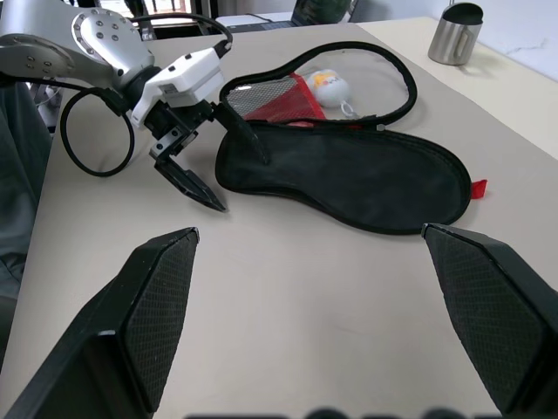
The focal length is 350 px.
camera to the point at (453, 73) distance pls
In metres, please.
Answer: 0.562 metres
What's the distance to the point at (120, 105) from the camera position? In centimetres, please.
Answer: 30.7 centimetres
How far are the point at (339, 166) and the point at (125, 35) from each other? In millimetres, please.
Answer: 235 millimetres
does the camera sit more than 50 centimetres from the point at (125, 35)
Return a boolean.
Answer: false
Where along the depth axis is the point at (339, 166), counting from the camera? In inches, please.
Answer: 14.2 inches
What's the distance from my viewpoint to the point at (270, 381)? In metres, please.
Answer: 0.223 metres
